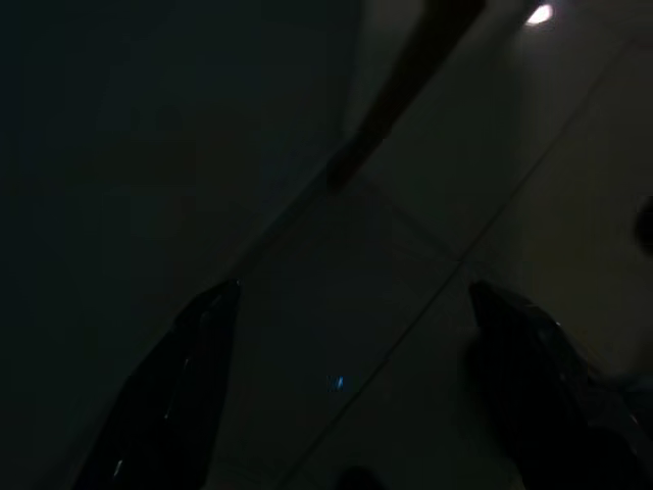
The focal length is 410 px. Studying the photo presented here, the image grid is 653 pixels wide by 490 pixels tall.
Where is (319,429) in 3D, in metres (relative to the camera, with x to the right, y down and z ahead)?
(-0.010, 0.266, 0.593)

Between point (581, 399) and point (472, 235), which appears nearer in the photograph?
point (581, 399)

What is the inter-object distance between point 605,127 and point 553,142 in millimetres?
110

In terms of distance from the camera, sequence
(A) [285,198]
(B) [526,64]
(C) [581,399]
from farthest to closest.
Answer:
(B) [526,64] > (A) [285,198] > (C) [581,399]

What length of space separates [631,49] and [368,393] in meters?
0.82

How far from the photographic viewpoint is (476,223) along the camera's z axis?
681 mm

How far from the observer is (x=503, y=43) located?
0.78 metres

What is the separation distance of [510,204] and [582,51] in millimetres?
366

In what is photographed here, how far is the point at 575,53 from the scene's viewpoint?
2.564 feet

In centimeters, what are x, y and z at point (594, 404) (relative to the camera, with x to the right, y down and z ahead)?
(4.4, 2.6, 6.7)

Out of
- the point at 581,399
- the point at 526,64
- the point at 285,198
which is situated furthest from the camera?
the point at 526,64

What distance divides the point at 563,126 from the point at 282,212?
1.856ft

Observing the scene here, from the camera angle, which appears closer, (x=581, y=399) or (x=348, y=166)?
(x=581, y=399)

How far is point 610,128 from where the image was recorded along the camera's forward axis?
757 millimetres

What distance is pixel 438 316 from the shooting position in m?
0.64

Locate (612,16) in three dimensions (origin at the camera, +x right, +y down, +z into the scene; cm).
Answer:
(56.7, -45.6, 80.2)

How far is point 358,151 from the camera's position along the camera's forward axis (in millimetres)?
631

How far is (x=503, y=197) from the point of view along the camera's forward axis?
27.53 inches

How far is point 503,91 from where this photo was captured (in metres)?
0.76

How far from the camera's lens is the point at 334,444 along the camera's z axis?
1.927ft

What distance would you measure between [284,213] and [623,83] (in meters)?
0.71

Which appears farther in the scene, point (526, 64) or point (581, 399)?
point (526, 64)
